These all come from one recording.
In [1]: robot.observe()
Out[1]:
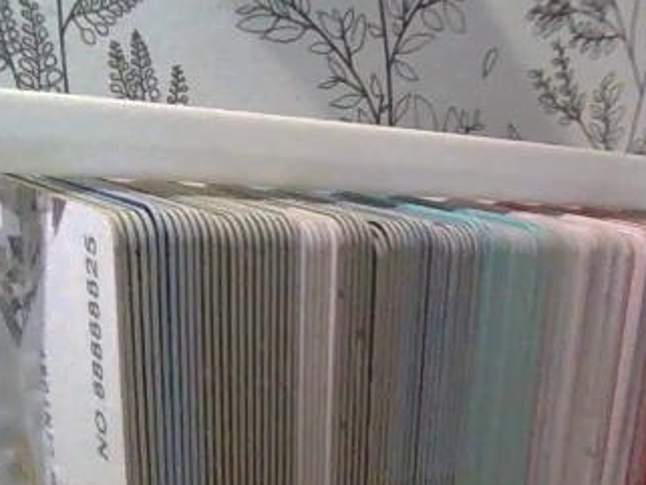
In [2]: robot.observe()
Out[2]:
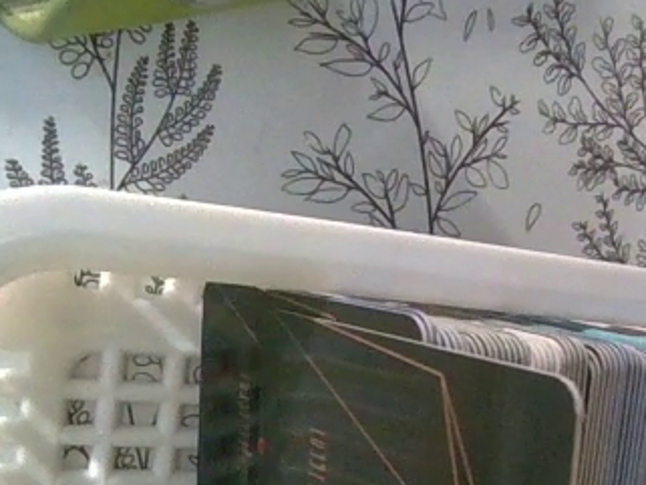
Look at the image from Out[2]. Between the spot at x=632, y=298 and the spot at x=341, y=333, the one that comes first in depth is the spot at x=341, y=333.
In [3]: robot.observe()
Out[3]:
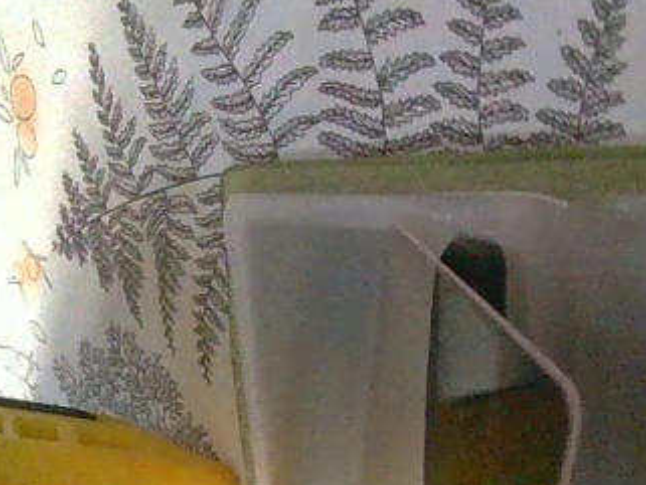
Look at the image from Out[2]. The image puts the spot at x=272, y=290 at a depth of 101 millimeters.
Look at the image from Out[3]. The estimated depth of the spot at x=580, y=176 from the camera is 100 millimeters.
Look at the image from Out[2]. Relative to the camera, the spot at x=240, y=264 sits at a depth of 93 millimeters.
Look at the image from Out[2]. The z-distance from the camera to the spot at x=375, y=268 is 98 millimeters.
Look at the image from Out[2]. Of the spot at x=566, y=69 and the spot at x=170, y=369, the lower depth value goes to the spot at x=170, y=369.
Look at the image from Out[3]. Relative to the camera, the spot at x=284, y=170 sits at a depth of 142 millimeters.
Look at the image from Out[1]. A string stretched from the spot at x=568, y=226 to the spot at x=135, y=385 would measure 59 millimeters.
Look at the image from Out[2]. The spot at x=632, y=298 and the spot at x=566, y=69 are 58 millimeters apart.
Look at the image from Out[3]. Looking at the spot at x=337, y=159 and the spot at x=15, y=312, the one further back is the spot at x=15, y=312.
